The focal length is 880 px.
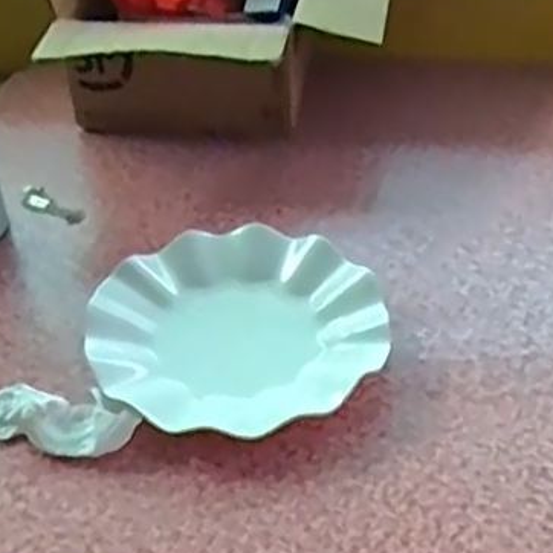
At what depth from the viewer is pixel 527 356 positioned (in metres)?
0.55

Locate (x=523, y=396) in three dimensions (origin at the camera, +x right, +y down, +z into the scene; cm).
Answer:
(14.5, 7.1, 52.4)

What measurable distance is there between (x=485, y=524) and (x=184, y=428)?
0.17 metres

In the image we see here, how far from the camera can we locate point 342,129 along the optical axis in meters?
0.77

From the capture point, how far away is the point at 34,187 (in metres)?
0.70

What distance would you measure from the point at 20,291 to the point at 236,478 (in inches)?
8.87

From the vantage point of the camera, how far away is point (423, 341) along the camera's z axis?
56.1 centimetres

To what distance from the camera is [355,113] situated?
791 millimetres

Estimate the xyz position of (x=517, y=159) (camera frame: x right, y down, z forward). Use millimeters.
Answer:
(196, -95, 723)

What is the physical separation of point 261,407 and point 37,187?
30.2cm

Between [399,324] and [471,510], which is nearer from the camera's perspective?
[471,510]

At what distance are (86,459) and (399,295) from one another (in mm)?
232

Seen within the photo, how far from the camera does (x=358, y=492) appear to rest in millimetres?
476

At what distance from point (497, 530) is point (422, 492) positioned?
0.04 meters

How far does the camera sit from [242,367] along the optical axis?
536 millimetres

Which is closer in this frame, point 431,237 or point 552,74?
point 431,237

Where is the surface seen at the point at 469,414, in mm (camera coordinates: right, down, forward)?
(112, 80, 515)

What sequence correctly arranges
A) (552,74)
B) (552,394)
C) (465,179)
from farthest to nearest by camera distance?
(552,74)
(465,179)
(552,394)

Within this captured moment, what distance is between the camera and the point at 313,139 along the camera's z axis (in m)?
0.76

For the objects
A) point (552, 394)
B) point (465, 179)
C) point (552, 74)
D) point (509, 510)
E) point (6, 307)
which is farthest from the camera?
point (552, 74)

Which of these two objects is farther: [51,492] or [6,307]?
[6,307]

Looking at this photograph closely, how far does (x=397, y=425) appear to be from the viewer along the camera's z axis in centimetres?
51.1

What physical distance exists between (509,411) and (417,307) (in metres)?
0.10
